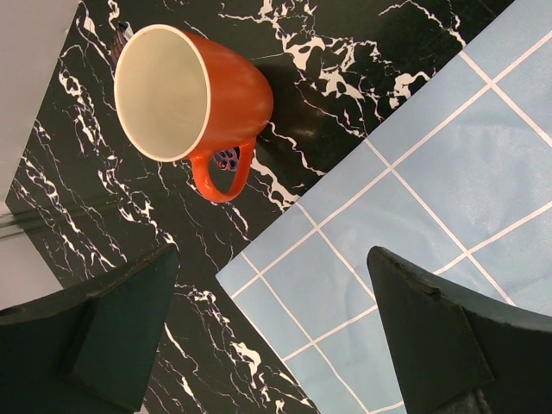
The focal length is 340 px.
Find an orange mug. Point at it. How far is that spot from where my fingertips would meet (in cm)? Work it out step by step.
Where the fingertips would meet: pixel (272, 254), depth ≈ 14.9 cm
Orange mug: pixel (192, 99), depth ≈ 28.2 cm
Ahead = object depth - fingertip depth = 28.2 - 14.9 = 13.3 cm
Right of the fingertips ≈ -6.9 cm
Down from the fingertips ≈ -11.2 cm
Distance = √(ahead² + right² + down²) = √(13.3² + (-6.9)² + (-11.2)²) = 18.7 cm
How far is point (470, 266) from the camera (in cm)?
24.2
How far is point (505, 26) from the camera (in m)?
0.20
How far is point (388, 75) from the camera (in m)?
0.24
